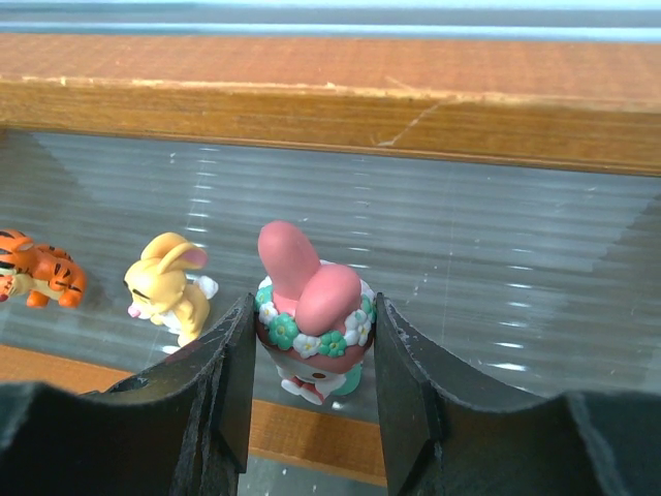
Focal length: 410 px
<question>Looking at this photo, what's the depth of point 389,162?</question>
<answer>10.0 inches.</answer>
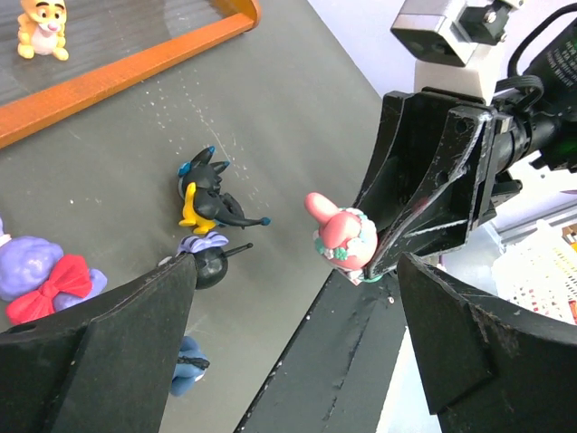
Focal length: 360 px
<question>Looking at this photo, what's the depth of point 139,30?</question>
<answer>13.3 inches.</answer>
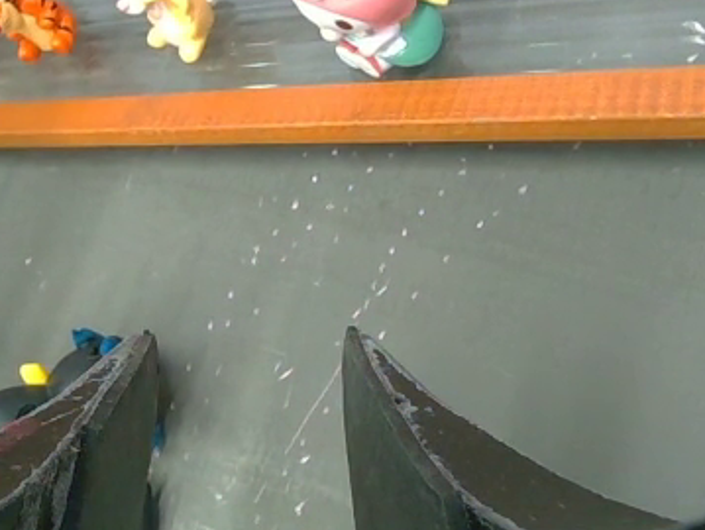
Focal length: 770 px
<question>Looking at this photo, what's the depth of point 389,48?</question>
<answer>9.6 inches.</answer>
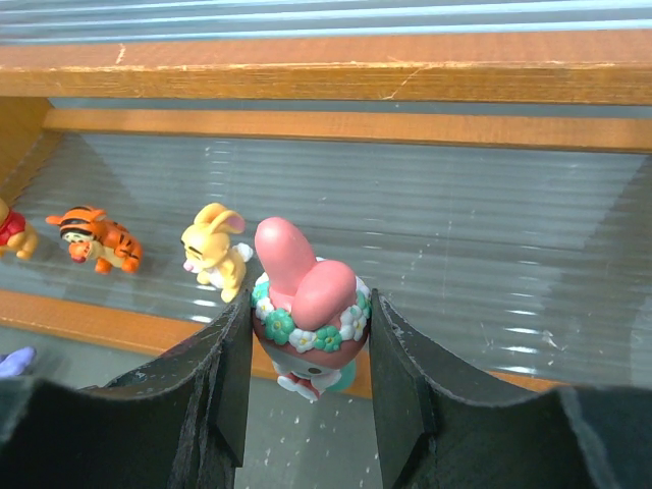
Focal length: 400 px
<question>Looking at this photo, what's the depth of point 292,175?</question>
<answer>11.4 inches.</answer>
